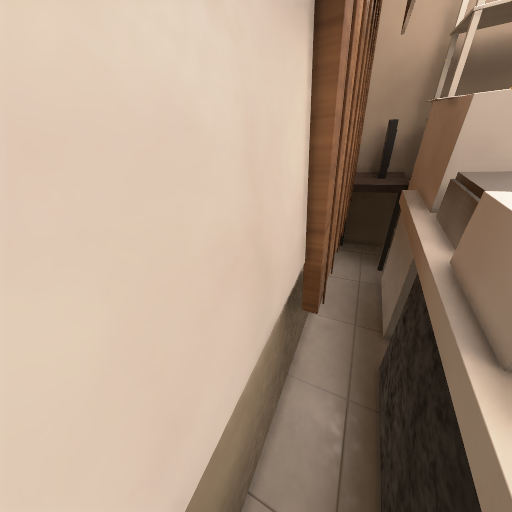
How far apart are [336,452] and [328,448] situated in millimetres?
33

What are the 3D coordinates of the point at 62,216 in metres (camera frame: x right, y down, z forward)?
(-0.098, -0.020, 0.103)

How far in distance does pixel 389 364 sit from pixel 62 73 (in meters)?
1.260

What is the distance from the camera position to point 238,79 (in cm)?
21.2

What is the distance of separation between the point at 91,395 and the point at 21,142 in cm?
14.4

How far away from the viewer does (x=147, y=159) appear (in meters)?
0.138

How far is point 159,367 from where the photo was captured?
0.581ft

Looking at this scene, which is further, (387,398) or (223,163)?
(387,398)

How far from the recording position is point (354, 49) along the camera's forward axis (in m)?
0.547

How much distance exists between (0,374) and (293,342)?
4.024 feet

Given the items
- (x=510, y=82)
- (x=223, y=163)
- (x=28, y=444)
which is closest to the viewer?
(x=28, y=444)

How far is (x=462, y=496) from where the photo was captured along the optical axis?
35.7 centimetres

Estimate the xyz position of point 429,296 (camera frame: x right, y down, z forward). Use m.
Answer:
(0.455, 0.106, 0.534)

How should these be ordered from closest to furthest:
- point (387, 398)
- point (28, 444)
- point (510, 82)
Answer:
1. point (28, 444)
2. point (387, 398)
3. point (510, 82)

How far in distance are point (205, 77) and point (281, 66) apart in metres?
0.193

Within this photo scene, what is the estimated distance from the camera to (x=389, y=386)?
0.890m

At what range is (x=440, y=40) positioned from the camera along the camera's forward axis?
1363 mm

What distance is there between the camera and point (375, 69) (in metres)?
1.560

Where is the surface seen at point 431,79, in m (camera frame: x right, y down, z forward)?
(1.262, -1.269, 1.466)

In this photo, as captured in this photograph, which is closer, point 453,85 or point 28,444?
point 28,444

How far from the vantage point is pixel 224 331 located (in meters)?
0.269

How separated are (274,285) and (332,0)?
53.2cm

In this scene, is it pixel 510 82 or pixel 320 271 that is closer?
pixel 320 271
